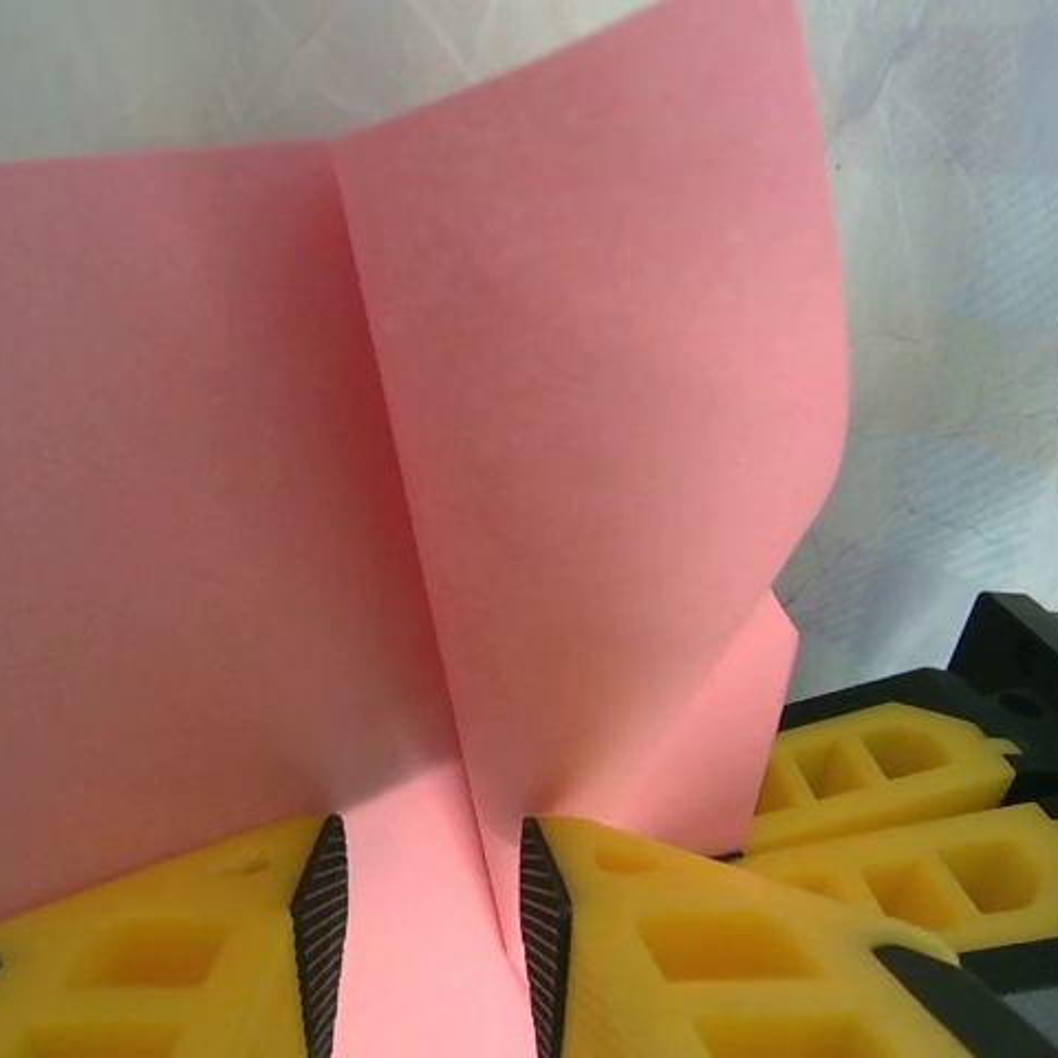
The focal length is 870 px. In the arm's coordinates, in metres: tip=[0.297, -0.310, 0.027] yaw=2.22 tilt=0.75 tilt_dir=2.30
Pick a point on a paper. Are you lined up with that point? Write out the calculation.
Paper: at (76, 483)
Spot straight below the gripper: (383, 822)
Offset right in the picture ≈ -0.028 m
Offset up in the picture ≈ 0.048 m
Picture right, in the arm's axes = (cos(yaw), sin(yaw)) = (cos(2.22), sin(2.22)) = (-0.605, 0.797)
Picture up, in the arm's axes = (-sin(yaw), cos(yaw)) = (-0.797, -0.605)
Move = offset right · picture right + offset up · picture up = -0.028 · (-0.605, 0.797) + 0.048 · (-0.797, -0.605) = (-0.021, -0.051) m
New position = tip + move = (0.297, -0.310) + (-0.021, -0.051) = (0.276, -0.361) m
Distance to move = √((-0.021)² + (-0.051)²) = 0.055 m
Lined up (within 0.02 m)? 0.055 ≥ 0.02, so no
